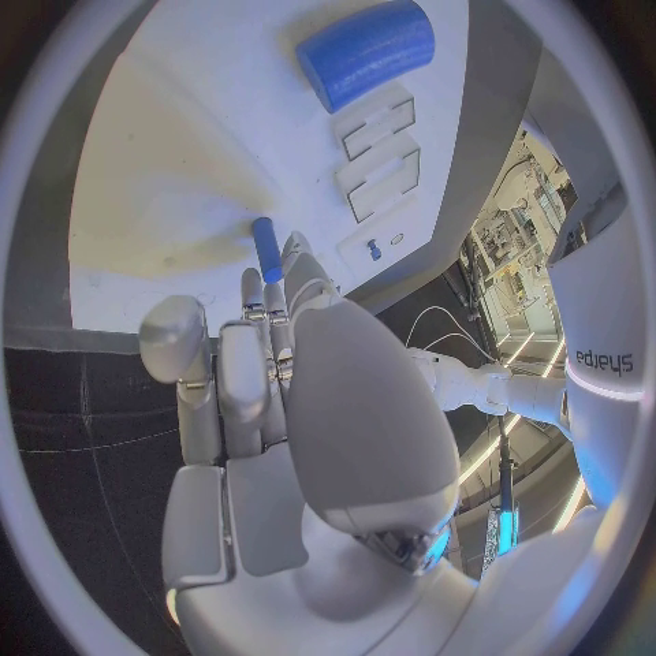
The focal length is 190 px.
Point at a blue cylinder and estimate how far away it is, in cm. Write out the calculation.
Position in the image: (263, 228)
Edge pixels: (260, 217), (275, 281)
Size in pixels = sqrt((275 - 260)^2 + (281 - 217)^2) = 66 px
True size: about 4.6 cm
Distance from the camera = focal length * true size / size in pixels = 190 * 4.6 / 66 = 13.2 cm
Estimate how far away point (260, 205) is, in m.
0.127
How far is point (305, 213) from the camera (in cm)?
15.3
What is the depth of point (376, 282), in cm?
39.0
